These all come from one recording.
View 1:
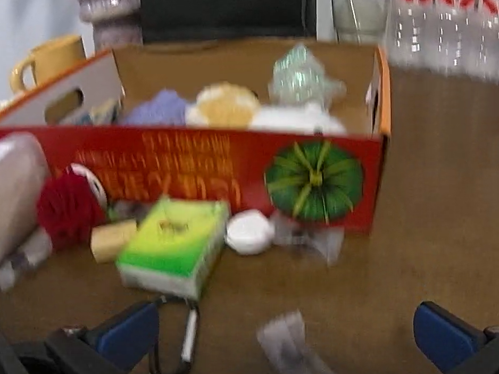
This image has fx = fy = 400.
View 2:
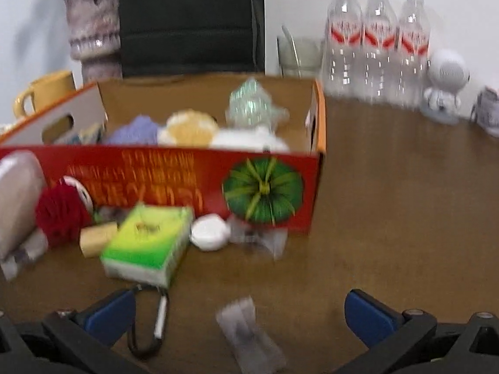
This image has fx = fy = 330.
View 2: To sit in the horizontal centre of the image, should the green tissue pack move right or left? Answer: Right.
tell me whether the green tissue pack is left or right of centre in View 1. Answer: Left.
